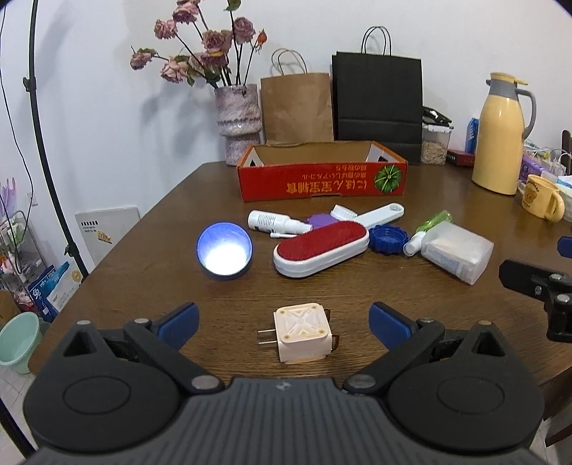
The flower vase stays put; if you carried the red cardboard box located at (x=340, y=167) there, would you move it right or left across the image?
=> left
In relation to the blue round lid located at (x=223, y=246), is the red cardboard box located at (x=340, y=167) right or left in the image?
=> right
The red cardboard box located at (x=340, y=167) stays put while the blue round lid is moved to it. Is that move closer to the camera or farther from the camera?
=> farther
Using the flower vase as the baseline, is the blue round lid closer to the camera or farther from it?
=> closer
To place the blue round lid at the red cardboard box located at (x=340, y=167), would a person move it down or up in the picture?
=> up
